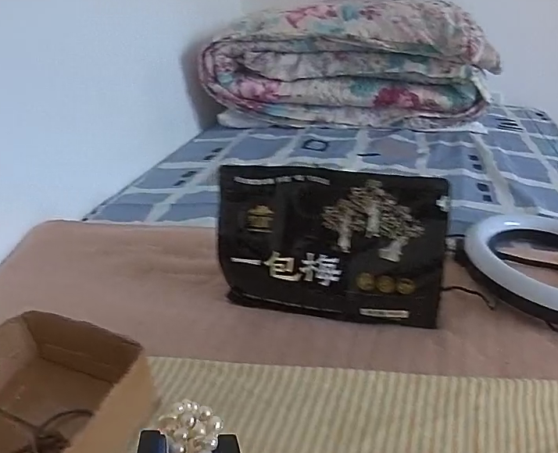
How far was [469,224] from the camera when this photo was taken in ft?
2.245

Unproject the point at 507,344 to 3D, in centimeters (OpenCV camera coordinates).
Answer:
(23.6, 10.6, 43.9)

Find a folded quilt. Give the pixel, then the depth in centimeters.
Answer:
[348, 70], 114.9 centimeters

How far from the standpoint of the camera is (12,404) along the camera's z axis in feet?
1.253

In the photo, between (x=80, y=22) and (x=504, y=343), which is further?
(x=80, y=22)

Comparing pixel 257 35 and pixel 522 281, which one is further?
pixel 257 35

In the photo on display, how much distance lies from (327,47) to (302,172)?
2.494ft

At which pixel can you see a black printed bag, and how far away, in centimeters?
[333,258], 48.0 centimeters

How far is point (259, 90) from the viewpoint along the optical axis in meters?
1.201

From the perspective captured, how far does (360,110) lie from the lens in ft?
3.888

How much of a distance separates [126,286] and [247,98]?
765 mm

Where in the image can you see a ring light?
[556, 269]

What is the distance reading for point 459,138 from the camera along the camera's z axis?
3.572ft

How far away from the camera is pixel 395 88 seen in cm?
114.2

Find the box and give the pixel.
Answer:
(130, 371)

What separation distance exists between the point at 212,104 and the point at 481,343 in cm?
112.7

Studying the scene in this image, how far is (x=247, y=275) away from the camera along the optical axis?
1.674 feet

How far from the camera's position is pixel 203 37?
1.323 metres

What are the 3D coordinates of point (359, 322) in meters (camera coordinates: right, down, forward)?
(0.084, 0.097, 0.488)

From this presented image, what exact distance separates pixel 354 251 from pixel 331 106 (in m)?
0.794

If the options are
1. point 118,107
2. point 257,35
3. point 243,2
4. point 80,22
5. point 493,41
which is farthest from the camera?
point 243,2
